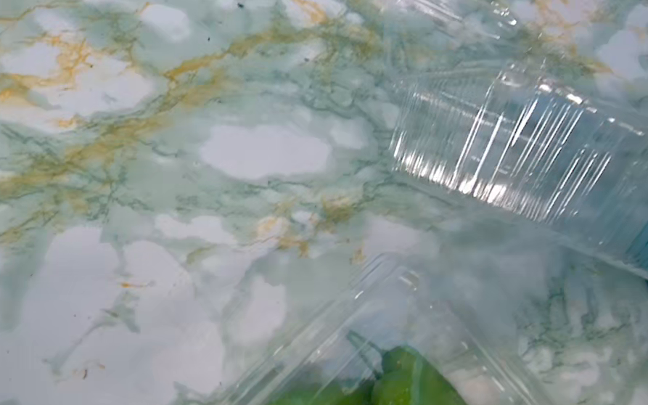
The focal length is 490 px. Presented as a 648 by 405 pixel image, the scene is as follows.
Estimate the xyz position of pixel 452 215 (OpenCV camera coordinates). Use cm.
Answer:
(8.0, 1.0, 34.8)

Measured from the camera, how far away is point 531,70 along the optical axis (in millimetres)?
466

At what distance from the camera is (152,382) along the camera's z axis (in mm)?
213

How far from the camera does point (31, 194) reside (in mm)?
228

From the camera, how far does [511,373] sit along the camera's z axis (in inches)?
12.11

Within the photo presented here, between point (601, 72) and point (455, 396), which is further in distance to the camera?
point (601, 72)

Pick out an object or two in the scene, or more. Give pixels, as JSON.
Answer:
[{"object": "empty ribbed container", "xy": [556, 159]}]

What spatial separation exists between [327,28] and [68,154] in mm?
213

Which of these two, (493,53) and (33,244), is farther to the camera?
(493,53)

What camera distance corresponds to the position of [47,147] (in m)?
0.245

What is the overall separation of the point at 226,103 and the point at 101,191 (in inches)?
3.93

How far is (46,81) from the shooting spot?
0.262m

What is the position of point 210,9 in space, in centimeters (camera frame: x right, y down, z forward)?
(-8.1, -12.3, 34.4)

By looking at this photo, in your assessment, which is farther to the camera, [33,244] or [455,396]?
[455,396]

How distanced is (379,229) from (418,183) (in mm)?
50

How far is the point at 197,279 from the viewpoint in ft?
0.812

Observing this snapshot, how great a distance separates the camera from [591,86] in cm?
49.1

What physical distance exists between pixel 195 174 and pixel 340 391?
0.449 ft
